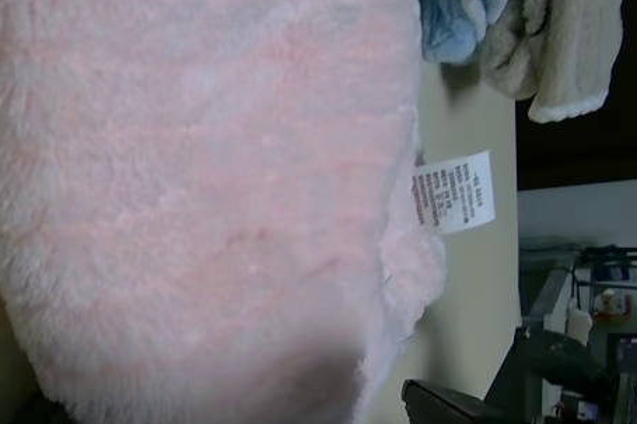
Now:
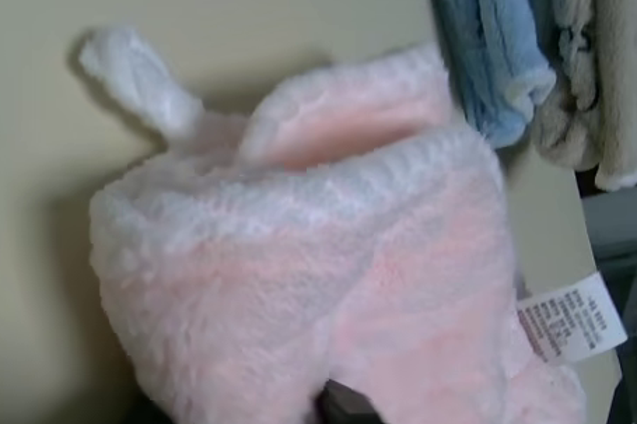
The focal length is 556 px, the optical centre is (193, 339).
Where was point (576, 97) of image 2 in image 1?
[526, 19]
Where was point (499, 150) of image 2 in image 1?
[444, 65]
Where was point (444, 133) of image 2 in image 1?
out of view
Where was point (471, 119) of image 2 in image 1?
[425, 25]
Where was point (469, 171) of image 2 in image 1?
out of view
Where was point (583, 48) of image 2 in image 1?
out of view
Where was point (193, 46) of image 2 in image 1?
out of view
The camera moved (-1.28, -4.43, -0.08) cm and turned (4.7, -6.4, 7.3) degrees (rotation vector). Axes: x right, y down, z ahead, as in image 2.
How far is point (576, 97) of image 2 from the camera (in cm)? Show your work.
Same point in image 1: (526, 19)
Lens distortion: too large to triangulate
Depth by eye ≈ 29.5 cm
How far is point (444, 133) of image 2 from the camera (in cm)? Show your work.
Same point in image 1: out of view, so can't triangulate
Depth by eye ≈ 11.8 cm
